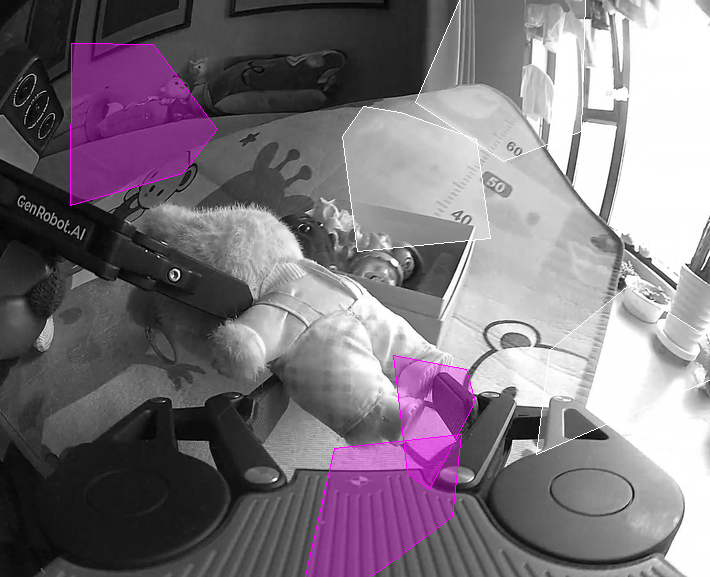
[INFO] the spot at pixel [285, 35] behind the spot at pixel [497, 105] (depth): 20 in.
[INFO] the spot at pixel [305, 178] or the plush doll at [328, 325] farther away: The spot at pixel [305, 178].
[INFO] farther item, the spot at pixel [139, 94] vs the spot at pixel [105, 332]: The spot at pixel [139, 94].
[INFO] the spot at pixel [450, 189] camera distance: 20 in.
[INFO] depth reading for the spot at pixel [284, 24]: 41 in.
